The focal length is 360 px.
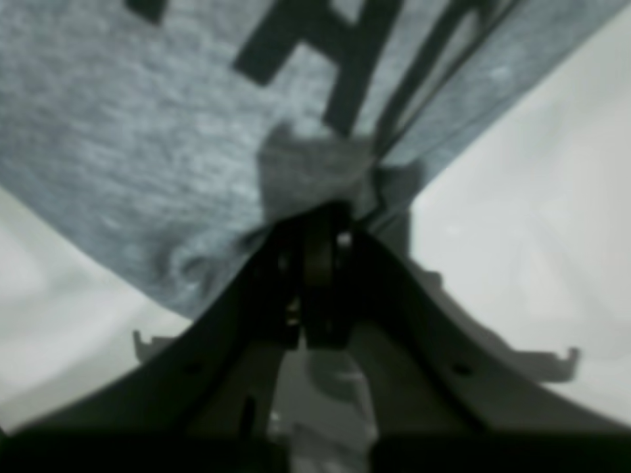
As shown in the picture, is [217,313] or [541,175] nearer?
[217,313]

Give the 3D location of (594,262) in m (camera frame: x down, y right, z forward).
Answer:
(0.009, 0.099, 0.125)

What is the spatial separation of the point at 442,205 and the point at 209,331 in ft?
0.304

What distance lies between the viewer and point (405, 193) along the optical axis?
0.385ft

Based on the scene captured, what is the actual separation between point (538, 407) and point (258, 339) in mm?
49

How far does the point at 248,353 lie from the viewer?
0.222 ft

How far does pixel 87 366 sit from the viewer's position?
0.164 meters

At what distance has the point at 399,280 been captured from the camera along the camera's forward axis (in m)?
0.083

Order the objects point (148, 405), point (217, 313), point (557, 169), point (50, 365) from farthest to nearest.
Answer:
1. point (50, 365)
2. point (557, 169)
3. point (217, 313)
4. point (148, 405)

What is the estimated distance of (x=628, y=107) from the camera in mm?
112

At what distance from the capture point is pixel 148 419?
49 mm

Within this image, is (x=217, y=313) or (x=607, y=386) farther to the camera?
(x=607, y=386)

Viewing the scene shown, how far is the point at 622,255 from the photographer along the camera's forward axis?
123 millimetres

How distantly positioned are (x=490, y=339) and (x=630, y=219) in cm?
6.3

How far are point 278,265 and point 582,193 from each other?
107mm

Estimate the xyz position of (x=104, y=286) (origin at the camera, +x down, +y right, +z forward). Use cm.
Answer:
(2.1, -8.9, 15.4)

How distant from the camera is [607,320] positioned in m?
0.129
